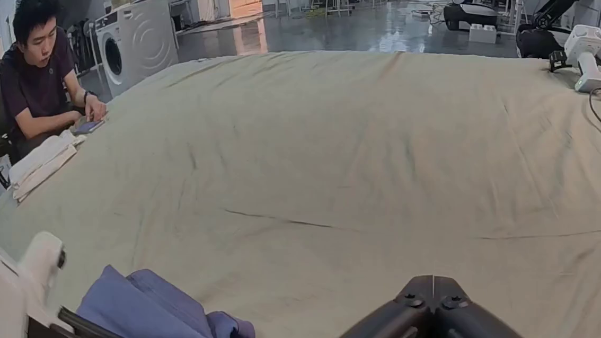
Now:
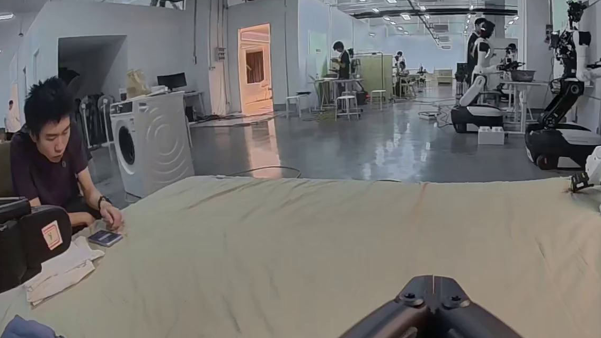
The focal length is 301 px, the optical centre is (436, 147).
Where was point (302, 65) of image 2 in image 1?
out of view
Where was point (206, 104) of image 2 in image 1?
[193, 11]
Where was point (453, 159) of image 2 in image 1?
[442, 53]
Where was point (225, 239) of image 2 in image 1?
[198, 102]
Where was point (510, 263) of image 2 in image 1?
[470, 113]
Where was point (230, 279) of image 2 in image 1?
[197, 130]
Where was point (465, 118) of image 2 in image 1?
[457, 16]
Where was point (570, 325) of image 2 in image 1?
[523, 169]
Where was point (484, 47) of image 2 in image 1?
out of view
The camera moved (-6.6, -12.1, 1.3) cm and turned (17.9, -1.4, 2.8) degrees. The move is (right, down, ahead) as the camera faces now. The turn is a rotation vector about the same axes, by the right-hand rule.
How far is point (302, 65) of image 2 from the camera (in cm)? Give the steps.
In image 1: out of view, so can't triangulate
Depth by eye ≈ 640.3 cm
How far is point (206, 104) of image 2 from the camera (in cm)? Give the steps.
In image 1: (193, 11)
Lens distortion: too large to triangulate
Depth by eye ≈ 575.7 cm
